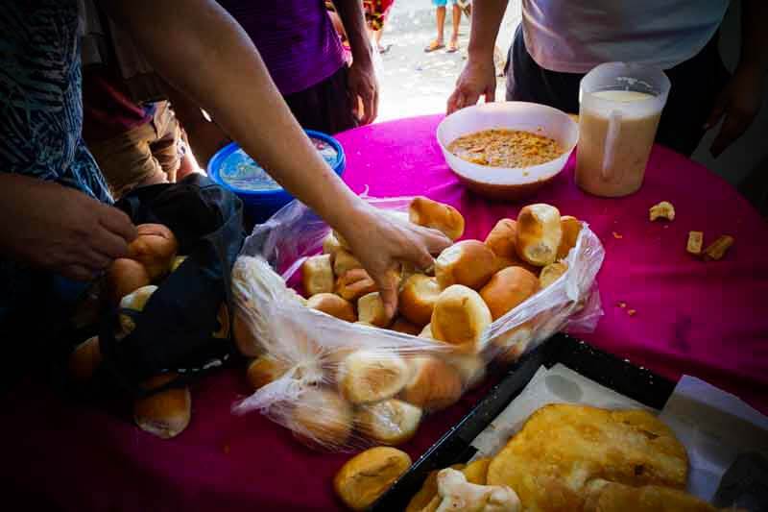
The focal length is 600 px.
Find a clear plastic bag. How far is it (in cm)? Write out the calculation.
Position in the image: (368, 358)
Opposite edges: (247, 350), (595, 324)
Size in pixels = sqrt((595 - 247)^2 + (350 - 324)^2) = 349 px
Physical size ≈ 41.2 cm
Distance from the camera = focal length * physical size / size in pixels = 600 * 41.2 / 349 = 70.8 cm
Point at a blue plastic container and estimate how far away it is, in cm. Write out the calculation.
Position in the image: (261, 182)
Opposite edges: (220, 184), (344, 156)
Size in pixels = sqrt((344 - 220)^2 + (184 - 156)^2) = 127 px
Physical size ≈ 23.2 cm
Distance from the camera = focal length * physical size / size in pixels = 600 * 23.2 / 127 = 109.6 cm
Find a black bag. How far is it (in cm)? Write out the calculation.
Position in the image: (181, 289)
Opposite edges: (151, 393), (208, 180)
Size in pixels = sqrt((208 - 151)^2 + (393 - 180)^2) = 220 px
Physical size ≈ 27.9 cm
Distance from the camera = focal length * physical size / size in pixels = 600 * 27.9 / 220 = 76.1 cm
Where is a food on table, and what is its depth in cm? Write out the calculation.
Position in the image: (586, 455)
Opposite edges: (490, 465), (682, 446)
Size in pixels = sqrt((682 - 490)^2 + (465 - 446)^2) = 193 px
Physical size ≈ 21.0 cm
Distance from the camera = focal length * physical size / size in pixels = 600 * 21.0 / 193 = 65.3 cm
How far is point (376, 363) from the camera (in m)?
0.68
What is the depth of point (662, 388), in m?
0.69
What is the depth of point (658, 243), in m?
0.93
